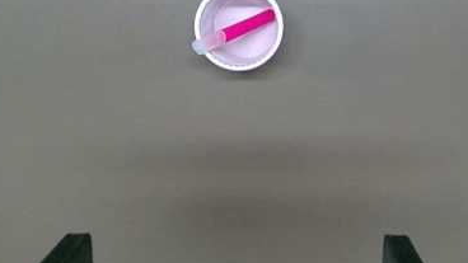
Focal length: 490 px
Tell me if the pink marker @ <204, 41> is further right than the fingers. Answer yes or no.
no
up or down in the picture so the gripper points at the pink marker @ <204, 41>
up
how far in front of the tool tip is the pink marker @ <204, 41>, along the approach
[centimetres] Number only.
33.8
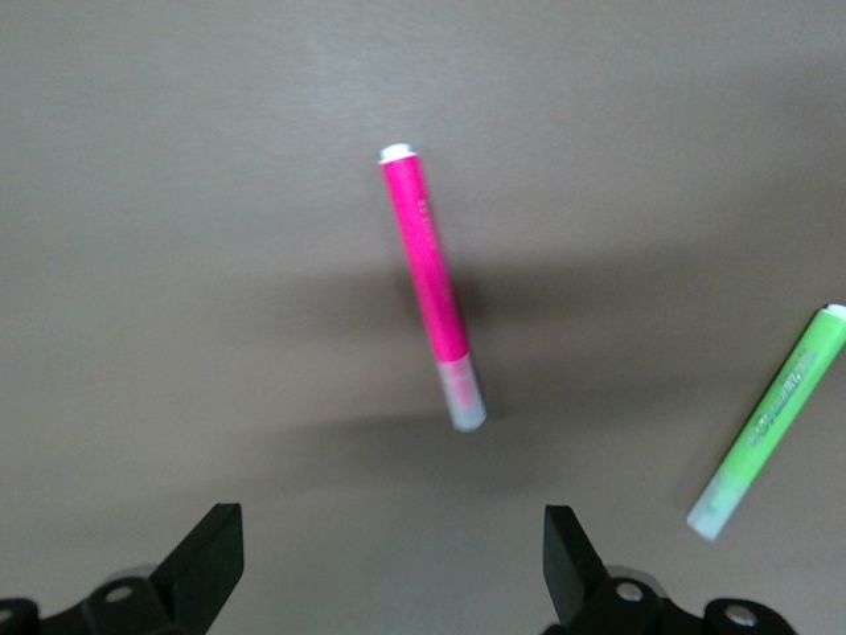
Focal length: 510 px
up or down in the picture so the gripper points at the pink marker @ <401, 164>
up
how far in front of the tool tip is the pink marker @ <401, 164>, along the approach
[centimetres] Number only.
5.9
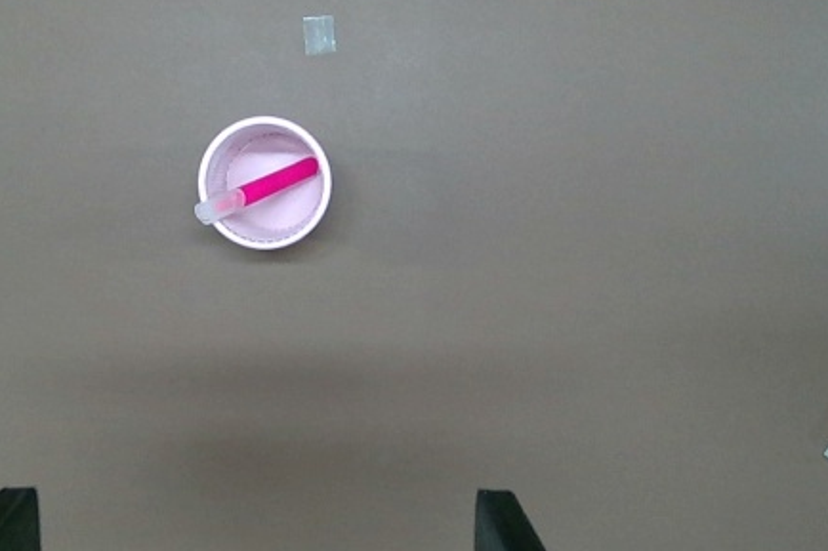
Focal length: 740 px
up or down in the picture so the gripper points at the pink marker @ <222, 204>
up
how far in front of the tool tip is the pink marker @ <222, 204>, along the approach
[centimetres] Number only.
34.4
